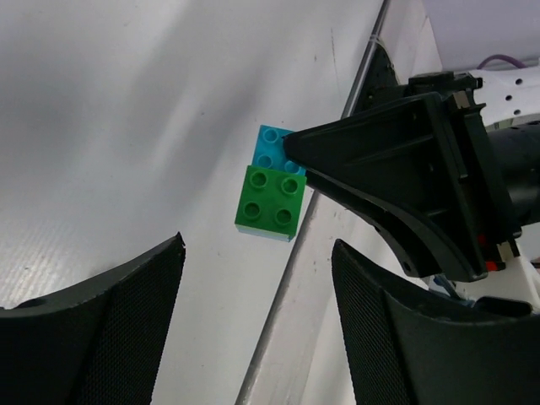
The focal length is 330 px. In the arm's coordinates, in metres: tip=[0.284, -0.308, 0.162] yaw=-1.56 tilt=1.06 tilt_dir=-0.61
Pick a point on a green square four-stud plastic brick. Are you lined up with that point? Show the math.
Green square four-stud plastic brick: pixel (272, 193)
Spot straight below the gripper: (120, 213)
Offset right in the image ≈ 0.019 m
Offset up in the image ≈ 0.021 m
Image right, in the arm's axes = (cos(yaw), sin(yaw)) = (cos(-1.56), sin(-1.56)) = (0.011, -1.000)
Image up, in the arm's axes = (-sin(yaw), cos(yaw)) = (1.000, 0.011)
Move = offset right * image right + offset up * image up = 0.019 * (0.011, -1.000) + 0.021 * (1.000, 0.011) = (0.021, -0.019) m
Target = tip + move = (0.284, -0.308) + (0.021, -0.019) = (0.305, -0.327) m
Length of the move = sqrt(0.021^2 + (-0.019)^2) = 0.028 m
Lined up (within 0.02 m)? 0.028 >= 0.02, so no
